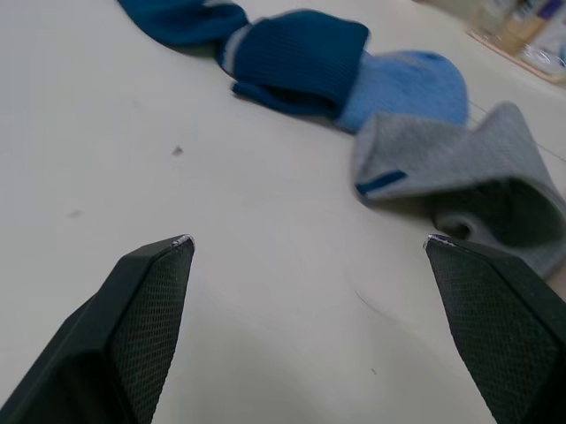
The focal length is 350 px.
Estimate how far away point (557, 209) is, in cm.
15.3
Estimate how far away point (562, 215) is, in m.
0.153
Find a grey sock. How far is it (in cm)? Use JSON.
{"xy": [493, 193], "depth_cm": 17.8}
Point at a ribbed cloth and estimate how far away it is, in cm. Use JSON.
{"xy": [294, 62], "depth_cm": 22.4}
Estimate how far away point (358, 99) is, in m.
0.238
